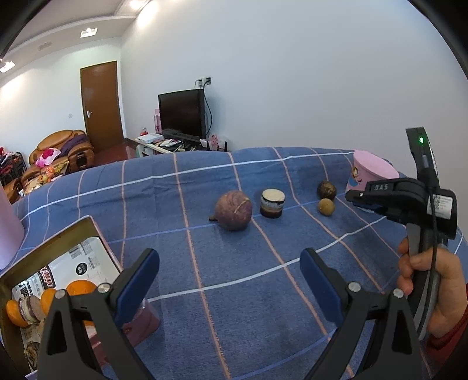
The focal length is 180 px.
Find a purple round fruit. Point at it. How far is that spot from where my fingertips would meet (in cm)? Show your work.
Where the fingertips would meet: at (228, 246), depth ≈ 13.1 cm
Purple round fruit: at (233, 209), depth ≈ 20.3 cm
Forward = object depth - fingertip depth = 20.3 - 13.1 = 7.2 cm
Right of the fingertips ≈ 0.5 cm
Down from the fingertips ≈ -2.5 cm
Straight-line distance = √(forward² + right² + down²) = √(7.2² + 0.5² + (-2.5)²) = 7.6 cm
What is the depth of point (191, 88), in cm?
148.5
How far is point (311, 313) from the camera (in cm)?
12.9
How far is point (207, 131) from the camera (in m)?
1.559
